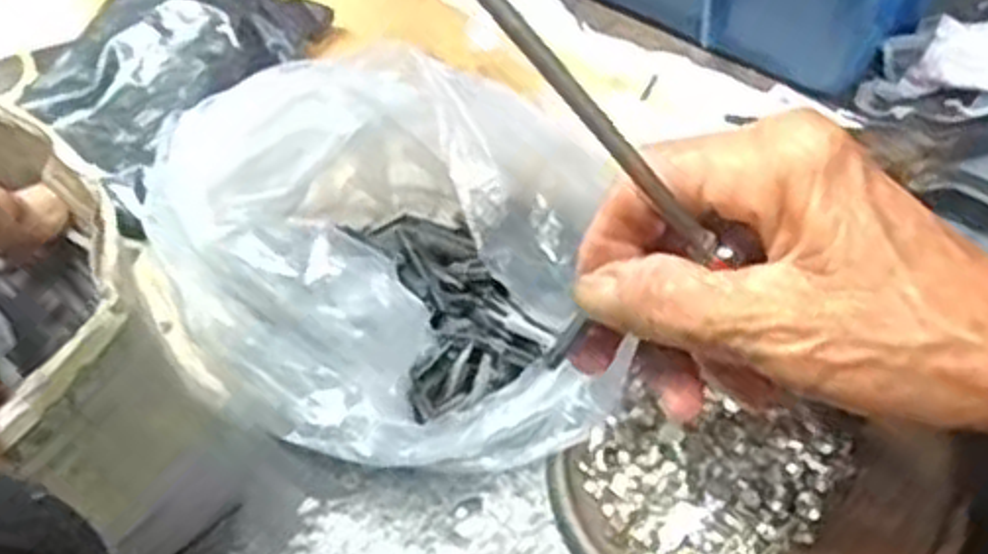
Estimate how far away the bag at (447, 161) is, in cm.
34.2
